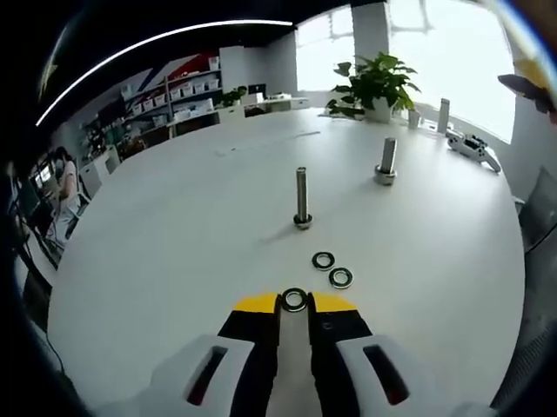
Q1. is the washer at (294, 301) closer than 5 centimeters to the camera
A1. No.

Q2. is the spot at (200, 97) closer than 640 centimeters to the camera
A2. Yes.

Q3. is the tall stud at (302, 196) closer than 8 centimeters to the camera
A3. No.

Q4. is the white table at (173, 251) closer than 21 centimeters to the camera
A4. Yes.

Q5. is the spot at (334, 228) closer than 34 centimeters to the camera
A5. Yes.

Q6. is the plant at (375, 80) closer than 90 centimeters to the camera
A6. Yes.

